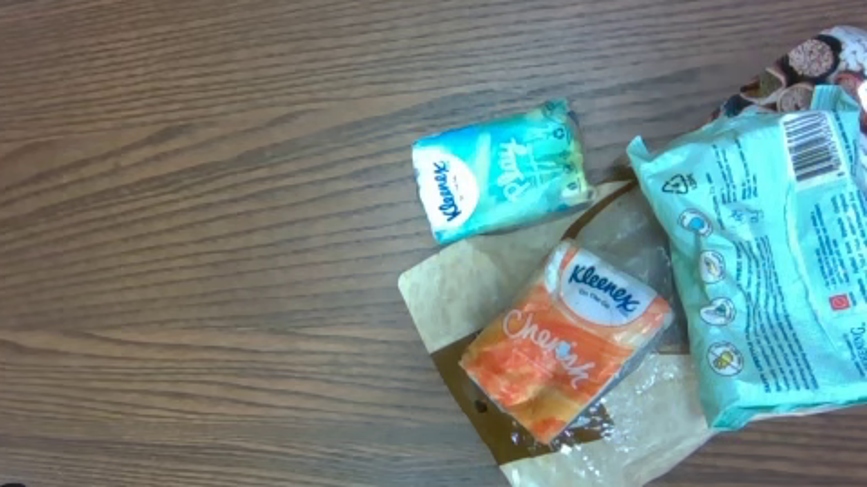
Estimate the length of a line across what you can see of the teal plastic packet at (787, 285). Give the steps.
True size ≈ 11.7 cm
Opposite edges: (739, 117), (823, 409)
Apparent size = √((823 - 739)² + (409 - 117)²) = 304 px
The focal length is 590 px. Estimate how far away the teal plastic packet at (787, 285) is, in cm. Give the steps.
Depth = focal length × true size / apparent size = 590 × 11.7 / 304 = 22.7 cm
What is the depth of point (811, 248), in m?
0.217
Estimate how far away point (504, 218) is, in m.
0.271
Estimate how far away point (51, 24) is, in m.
0.349
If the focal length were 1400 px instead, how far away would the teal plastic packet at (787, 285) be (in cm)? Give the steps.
Depth = focal length × true size / apparent size = 1400 × 11.7 / 304 = 53.9 cm
